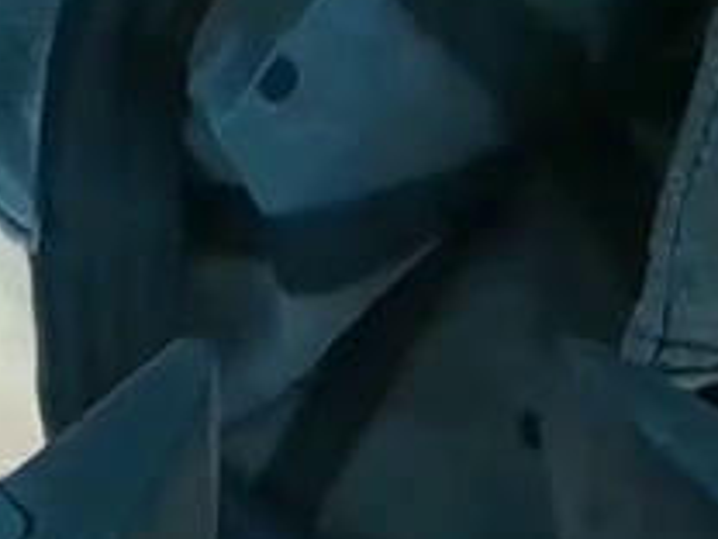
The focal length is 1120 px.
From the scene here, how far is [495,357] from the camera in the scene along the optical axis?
9.32 inches

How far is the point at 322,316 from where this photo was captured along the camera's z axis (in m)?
0.216

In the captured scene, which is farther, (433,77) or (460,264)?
(460,264)

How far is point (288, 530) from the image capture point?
23.6cm

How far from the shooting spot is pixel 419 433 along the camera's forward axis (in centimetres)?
24.0

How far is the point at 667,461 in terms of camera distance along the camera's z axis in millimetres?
82

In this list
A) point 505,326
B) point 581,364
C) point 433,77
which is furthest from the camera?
point 505,326

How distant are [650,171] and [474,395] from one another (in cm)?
5.8

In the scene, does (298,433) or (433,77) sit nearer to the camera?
(433,77)

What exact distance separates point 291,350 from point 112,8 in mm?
82

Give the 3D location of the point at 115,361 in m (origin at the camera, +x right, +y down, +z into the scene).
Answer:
(-0.050, 0.018, 0.227)

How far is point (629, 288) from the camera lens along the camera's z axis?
0.758 ft

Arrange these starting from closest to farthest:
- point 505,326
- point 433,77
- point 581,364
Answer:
point 581,364
point 433,77
point 505,326

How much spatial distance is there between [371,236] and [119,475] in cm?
13.7

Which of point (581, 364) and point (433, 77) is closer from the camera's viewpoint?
point (581, 364)

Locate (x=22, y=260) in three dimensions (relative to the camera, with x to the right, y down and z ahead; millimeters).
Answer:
(-78, -2, 258)

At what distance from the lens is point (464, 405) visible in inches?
9.37

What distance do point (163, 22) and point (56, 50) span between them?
24mm

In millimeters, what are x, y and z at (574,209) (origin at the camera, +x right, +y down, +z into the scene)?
(44, -13, 232)

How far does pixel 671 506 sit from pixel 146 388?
4.1cm

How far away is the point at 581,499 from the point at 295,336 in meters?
0.124

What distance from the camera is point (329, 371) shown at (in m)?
0.238

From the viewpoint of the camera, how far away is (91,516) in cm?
7.0
